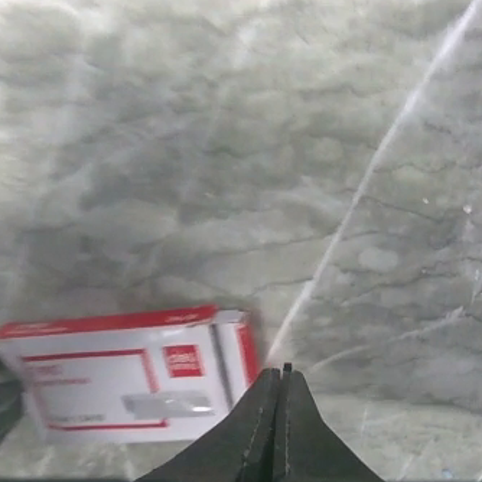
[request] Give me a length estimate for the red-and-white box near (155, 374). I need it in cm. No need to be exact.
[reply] 7 centimetres
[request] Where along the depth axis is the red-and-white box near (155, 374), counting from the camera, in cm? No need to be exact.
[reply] 16 centimetres
